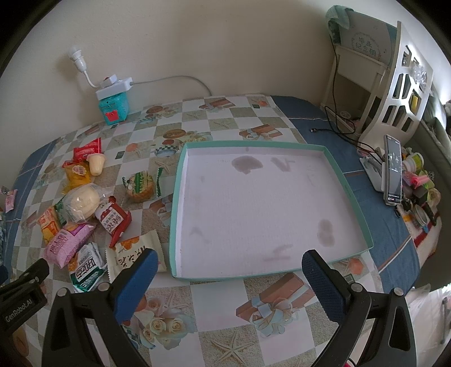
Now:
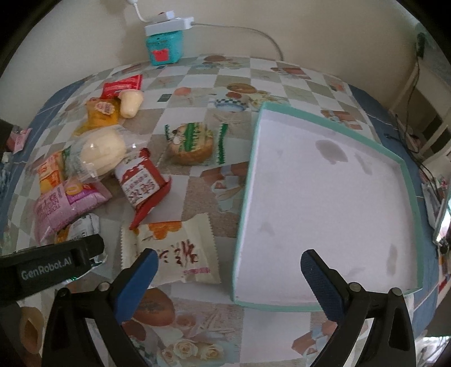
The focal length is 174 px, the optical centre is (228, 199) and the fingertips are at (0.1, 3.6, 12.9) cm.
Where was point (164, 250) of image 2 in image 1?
[131, 255]
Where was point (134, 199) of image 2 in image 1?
[109, 228]
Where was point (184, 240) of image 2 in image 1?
[142, 246]
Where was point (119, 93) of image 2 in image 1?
[86, 157]
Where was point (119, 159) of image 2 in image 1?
[97, 206]
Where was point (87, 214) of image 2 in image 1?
[87, 241]
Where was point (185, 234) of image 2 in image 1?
[142, 243]
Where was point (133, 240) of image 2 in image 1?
[113, 255]
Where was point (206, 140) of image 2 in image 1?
[147, 183]
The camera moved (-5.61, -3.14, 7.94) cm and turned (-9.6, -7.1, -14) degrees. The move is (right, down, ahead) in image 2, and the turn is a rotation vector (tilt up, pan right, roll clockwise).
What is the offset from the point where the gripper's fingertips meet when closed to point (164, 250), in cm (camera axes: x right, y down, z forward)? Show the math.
Match in image 1: (131, 255)
Lens distortion: large, but it has little effect on this depth
With the camera's turn undone = (131, 255) rotated by (9.6, 7.1, 14) degrees = (153, 202)
Parallax in y = 202 - 250 = -48 px
Pixels from centre = 202 - 199 = 3 px
Depth = (focal length * move down - pixels from centre * move ahead) / parallax = (174 * (-3.14) - 3 * 7.94) / (-48) = (-546.36 - 23.82) / (-48) = -570.18 / (-48) = 11.9 cm
Right of the camera ≈ -4.8 cm
Down from the camera ≈ 3.8 cm
Offset = (right, down, depth) - fingertips = (-4.8, 3.8, 11.9) - (0.1, 3.6, 12.9) = (-4.9, 0.2, -1.0) cm
Would closing now pinch that exact spot? maybe
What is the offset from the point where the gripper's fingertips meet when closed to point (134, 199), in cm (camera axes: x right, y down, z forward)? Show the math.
Match in image 1: (109, 228)
Lens distortion: large, but it has little effect on this depth
With the camera's turn undone = (109, 228) rotated by (9.6, 7.1, 14) degrees = (138, 173)
Parallax in y = 173 - 199 = -26 px
Pixels from centre = 173 - 199 = -26 px
Depth = (focal length * move down - pixels from centre * move ahead) / parallax = (174 * (-3.14) - (-26) * 7.94) / (-26) = (-546.36 - (-206.44)) / (-26) = -339.92 / (-26) = 13.1 cm
Right of the camera ≈ -7.9 cm
Down from the camera ≈ 0.0 cm
Offset = (right, down, depth) - fingertips = (-7.9, 0.0, 13.1) - (0.1, 3.6, 12.9) = (-8.0, -3.6, 0.2) cm
Would closing now pinch that exact spot? no
